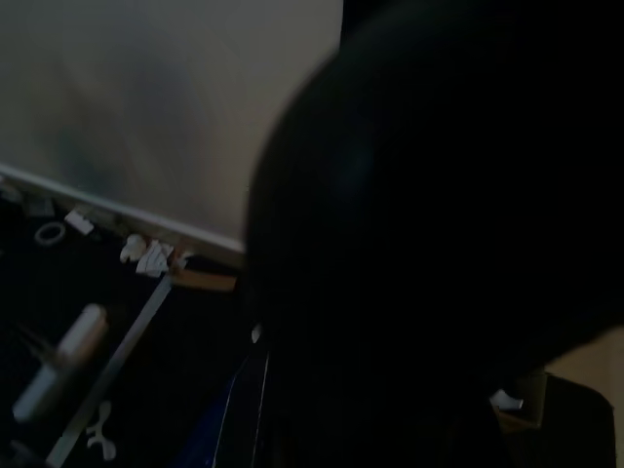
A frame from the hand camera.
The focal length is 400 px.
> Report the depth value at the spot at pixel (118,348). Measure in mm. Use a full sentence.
The distance from the camera to the spot at pixel (118,348) is 727 mm.
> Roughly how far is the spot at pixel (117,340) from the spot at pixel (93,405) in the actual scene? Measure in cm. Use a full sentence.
A straight line from the spot at pixel (117,340) to the spot at pixel (93,405) would be 11.3 cm long.
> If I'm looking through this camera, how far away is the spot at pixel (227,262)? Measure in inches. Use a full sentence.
The z-distance from the camera to the spot at pixel (227,262) is 31.6 in.
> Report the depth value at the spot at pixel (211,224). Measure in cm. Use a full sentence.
The spot at pixel (211,224) is at a depth of 72.0 cm.
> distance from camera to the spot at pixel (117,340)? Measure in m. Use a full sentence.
The depth of the spot at pixel (117,340) is 0.736 m.
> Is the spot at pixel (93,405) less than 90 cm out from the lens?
Yep.
